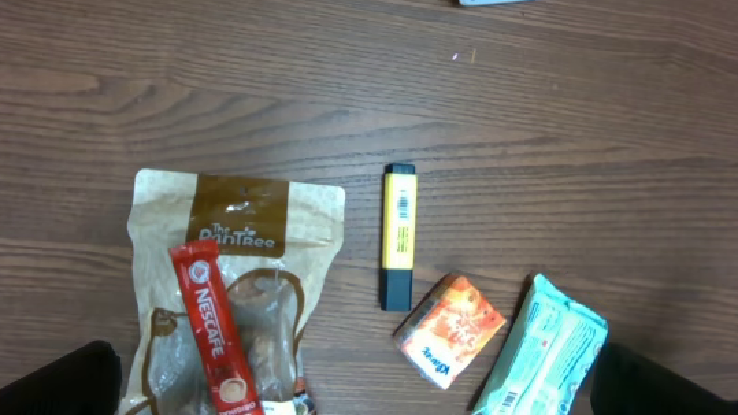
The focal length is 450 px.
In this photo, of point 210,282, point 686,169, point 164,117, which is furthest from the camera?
point 686,169

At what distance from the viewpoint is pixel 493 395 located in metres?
0.364

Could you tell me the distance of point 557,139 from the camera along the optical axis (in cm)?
39.7

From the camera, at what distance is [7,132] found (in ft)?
0.999

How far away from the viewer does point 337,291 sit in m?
0.356

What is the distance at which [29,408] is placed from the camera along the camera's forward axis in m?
0.063

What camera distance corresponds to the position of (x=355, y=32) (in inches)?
14.14

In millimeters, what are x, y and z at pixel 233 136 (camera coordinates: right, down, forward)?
(-105, -55, 339)

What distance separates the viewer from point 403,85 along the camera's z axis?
1.206 feet

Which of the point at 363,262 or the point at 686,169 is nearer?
the point at 363,262

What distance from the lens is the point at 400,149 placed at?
0.367 metres

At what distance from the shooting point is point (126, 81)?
0.322 meters

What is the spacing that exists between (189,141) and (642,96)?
40.0 cm

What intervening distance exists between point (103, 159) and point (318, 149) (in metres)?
0.159

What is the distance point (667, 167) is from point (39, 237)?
0.531 m

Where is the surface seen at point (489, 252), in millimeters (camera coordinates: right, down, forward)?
(102, 38, 383)

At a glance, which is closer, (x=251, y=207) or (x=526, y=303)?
(x=251, y=207)

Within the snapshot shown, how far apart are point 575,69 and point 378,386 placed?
0.324 meters

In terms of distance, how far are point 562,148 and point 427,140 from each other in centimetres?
12.4

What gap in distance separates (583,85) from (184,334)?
39.0 cm

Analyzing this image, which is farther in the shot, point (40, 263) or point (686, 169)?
point (686, 169)

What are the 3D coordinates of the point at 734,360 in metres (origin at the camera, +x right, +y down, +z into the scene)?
(0.350, 0.147, 0.437)

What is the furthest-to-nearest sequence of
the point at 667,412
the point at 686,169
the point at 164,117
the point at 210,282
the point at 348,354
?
1. the point at 686,169
2. the point at 348,354
3. the point at 164,117
4. the point at 210,282
5. the point at 667,412
